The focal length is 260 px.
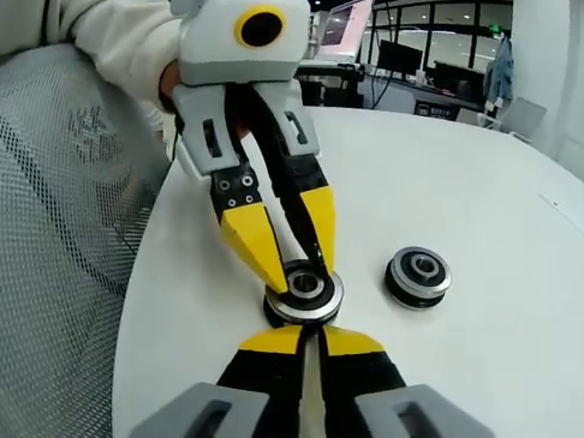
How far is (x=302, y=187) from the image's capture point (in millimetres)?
135

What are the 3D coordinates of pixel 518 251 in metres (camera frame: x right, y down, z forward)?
(0.223, 0.036, 0.176)

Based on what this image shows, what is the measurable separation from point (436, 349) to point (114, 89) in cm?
35.9

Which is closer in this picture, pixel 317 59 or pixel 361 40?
pixel 361 40

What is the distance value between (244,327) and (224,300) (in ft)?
0.073

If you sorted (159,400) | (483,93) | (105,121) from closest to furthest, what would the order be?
(159,400)
(105,121)
(483,93)

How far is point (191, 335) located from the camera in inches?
4.75

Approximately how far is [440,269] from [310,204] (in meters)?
0.094

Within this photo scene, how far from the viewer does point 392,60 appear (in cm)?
216.4

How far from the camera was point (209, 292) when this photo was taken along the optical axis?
146 millimetres

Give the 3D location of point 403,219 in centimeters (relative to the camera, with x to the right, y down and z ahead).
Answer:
(10.1, 0.1, 21.6)

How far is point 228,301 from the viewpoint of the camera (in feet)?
0.465

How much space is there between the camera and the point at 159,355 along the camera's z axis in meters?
0.107

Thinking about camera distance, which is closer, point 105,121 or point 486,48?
point 105,121

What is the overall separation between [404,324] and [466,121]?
250.4cm

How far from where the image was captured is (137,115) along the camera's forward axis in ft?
0.784

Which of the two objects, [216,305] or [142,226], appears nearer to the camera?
[216,305]

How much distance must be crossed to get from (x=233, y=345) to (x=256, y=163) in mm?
219

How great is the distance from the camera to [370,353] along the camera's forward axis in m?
0.078

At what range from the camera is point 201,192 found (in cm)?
23.8

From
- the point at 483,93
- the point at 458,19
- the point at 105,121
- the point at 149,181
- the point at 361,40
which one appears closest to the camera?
the point at 105,121

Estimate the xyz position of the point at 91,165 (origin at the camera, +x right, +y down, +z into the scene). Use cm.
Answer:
(-17.6, -4.4, 16.8)

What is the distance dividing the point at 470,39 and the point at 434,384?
4.185 metres
